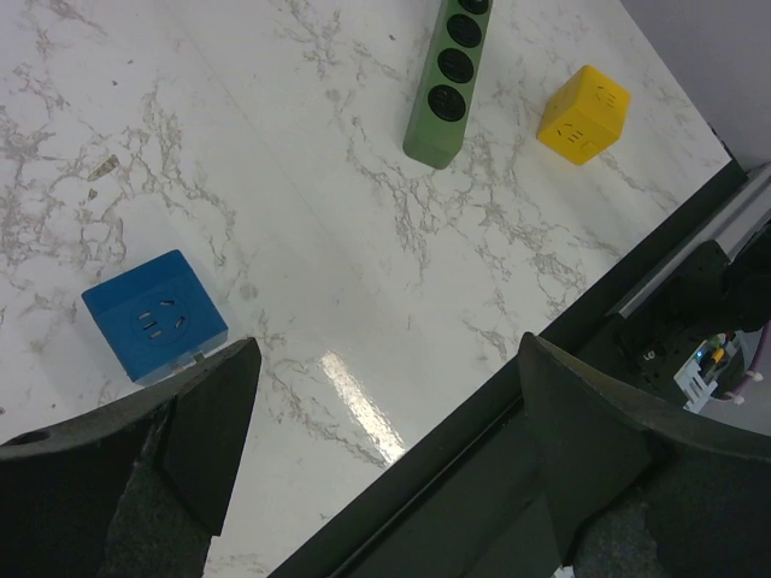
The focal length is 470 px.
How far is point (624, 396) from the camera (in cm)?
9.5
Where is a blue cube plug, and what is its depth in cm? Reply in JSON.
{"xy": [157, 316], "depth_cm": 26.9}
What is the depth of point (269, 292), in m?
0.355
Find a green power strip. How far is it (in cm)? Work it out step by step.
Position in the image: (446, 90)
Endpoints: (423, 73), (472, 86)
Apparent size = sqrt((472 - 423)^2 + (86 - 73)^2) = 51 px
True size: about 4.7 cm
Depth = focal length * true size / apparent size = 470 * 4.7 / 51 = 43.3 cm
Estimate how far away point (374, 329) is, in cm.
37.6
